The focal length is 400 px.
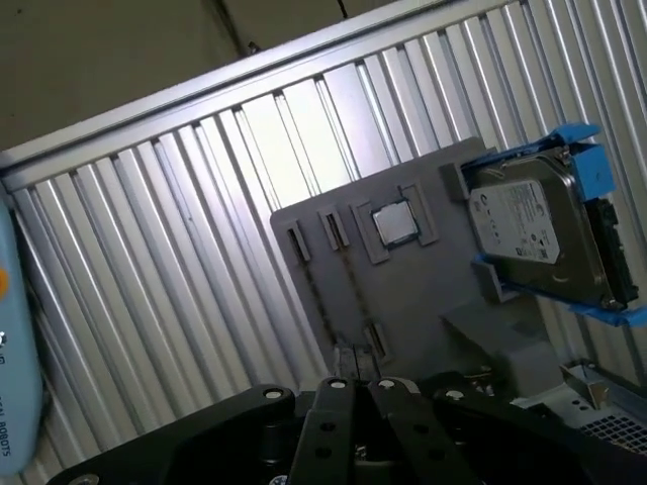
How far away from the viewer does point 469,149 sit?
360mm

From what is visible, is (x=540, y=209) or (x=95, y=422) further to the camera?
(x=95, y=422)

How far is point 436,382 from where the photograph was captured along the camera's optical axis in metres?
0.336

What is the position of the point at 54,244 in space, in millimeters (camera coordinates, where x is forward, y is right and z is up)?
(362, -247, 3)

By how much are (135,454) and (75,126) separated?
0.356 m

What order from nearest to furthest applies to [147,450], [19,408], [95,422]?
[147,450] → [19,408] → [95,422]

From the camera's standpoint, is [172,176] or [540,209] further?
[172,176]

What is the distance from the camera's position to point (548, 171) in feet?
0.755

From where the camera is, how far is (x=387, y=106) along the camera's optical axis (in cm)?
36.0

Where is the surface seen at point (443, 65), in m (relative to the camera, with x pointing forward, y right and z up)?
(0.359, 0.108, 0.165)

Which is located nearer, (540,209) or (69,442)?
(540,209)

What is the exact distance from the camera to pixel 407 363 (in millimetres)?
372

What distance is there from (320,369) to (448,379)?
117 millimetres

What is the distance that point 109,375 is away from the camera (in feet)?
1.226

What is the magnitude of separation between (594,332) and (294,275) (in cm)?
29.7

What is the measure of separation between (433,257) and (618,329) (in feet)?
0.664

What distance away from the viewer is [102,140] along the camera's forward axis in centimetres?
35.3

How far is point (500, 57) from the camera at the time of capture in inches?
14.19

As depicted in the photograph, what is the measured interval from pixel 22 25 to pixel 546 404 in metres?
1.362

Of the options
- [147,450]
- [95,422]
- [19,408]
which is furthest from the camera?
[95,422]

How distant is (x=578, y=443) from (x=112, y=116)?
390 mm

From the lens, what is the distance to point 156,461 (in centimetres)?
7.9

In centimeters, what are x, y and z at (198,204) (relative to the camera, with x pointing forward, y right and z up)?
(36.3, -11.4, 3.9)
